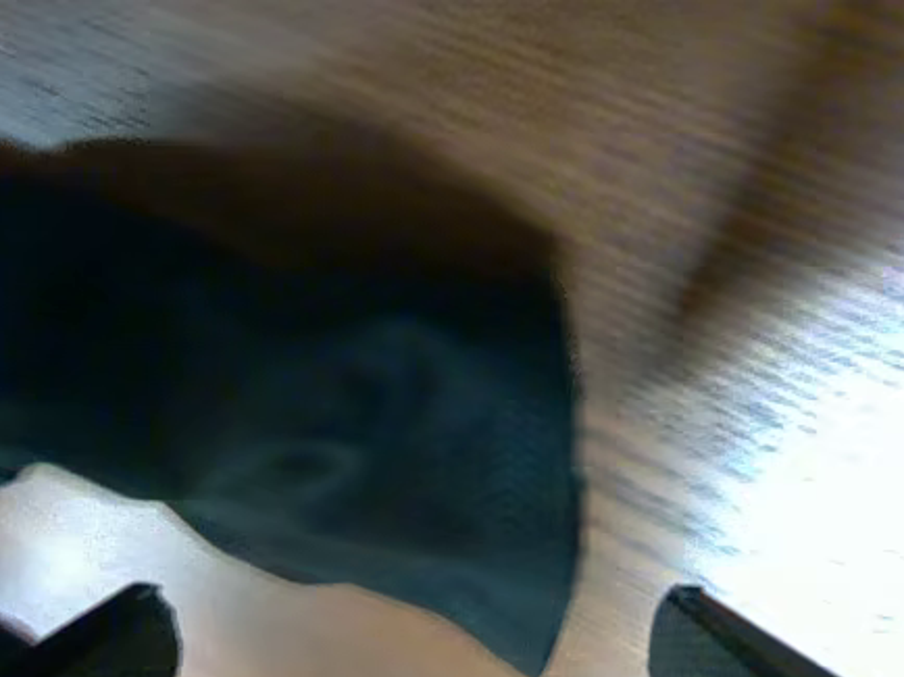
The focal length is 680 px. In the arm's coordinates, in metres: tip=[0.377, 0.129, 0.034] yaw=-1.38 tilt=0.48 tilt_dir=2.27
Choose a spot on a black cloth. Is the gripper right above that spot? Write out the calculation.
Black cloth: at (15, 326)
Spot straight below the gripper: (460, 522)
Error right in the picture: about -0.098 m
Error up in the picture: about 0.010 m
Picture right, in the arm's axes = (cos(yaw), sin(yaw)) = (cos(-1.38), sin(-1.38)) = (0.190, -0.982)
Picture up, in the arm's axes = (-sin(yaw), cos(yaw)) = (0.982, 0.190)
Move = error right * picture right + error up * picture up = -0.098 * (0.190, -0.982) + 0.010 * (0.982, 0.190) = (-0.009, 0.098) m
Target = tip + move = (0.377, 0.129) + (-0.009, 0.098) = (0.368, 0.227) m
Distance to move = sqrt((-0.009)^2 + 0.098^2) = 0.098 m
Lined up (within 0.02 m)? 0.098 >= 0.02, so no
